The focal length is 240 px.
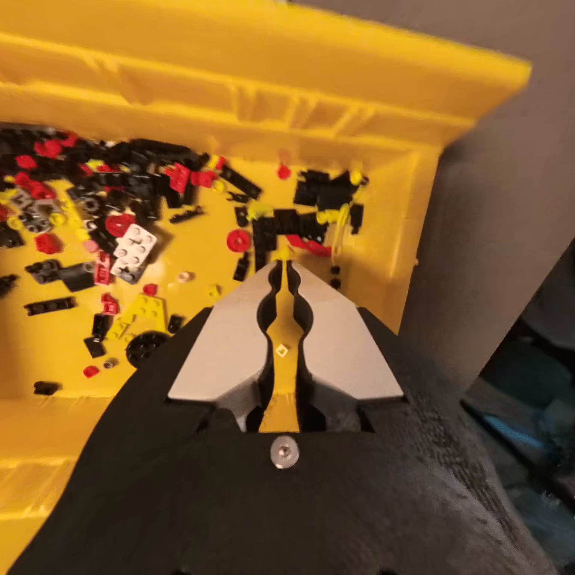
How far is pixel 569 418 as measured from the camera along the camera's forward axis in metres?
1.45

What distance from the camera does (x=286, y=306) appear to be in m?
0.19

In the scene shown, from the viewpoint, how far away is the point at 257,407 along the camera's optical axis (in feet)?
0.62

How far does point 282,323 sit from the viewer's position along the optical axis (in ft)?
0.63

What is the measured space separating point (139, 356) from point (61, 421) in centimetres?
6.3

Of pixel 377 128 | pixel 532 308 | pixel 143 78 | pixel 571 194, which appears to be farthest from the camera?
pixel 532 308

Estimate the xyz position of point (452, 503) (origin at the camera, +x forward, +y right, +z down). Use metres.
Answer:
(0.043, 0.030, 0.039)

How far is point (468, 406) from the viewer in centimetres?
82.6

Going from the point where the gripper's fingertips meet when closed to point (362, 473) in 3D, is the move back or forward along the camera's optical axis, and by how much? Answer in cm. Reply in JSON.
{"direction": "back", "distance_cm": 10.5}

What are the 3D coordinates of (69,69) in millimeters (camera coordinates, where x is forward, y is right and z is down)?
(84, -76, -76)

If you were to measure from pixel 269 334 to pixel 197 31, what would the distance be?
0.547 feet

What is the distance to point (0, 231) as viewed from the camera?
146mm

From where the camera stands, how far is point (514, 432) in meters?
1.44

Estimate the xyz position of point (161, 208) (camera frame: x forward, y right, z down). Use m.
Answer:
(0.157, -0.082, -0.052)

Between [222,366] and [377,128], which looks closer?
[222,366]

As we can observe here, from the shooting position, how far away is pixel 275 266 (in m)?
0.12

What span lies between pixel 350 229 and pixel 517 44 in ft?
0.55

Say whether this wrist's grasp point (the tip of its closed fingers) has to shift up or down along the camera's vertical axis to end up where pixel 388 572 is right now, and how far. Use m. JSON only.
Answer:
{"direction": "down", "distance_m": 0.059}

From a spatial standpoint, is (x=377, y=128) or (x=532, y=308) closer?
(x=377, y=128)

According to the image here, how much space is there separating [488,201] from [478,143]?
44 millimetres

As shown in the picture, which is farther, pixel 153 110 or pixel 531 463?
pixel 531 463

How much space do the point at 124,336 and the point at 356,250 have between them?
0.18 meters

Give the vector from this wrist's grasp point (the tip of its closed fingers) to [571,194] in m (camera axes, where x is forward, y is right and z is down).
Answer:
(0.046, 0.234, -0.061)

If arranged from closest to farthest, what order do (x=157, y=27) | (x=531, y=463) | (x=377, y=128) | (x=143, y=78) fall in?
(x=157, y=27) → (x=143, y=78) → (x=377, y=128) → (x=531, y=463)

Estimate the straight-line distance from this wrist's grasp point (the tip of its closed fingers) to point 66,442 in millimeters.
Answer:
180

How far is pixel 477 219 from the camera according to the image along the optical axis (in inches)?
7.63

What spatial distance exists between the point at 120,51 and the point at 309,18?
0.06m
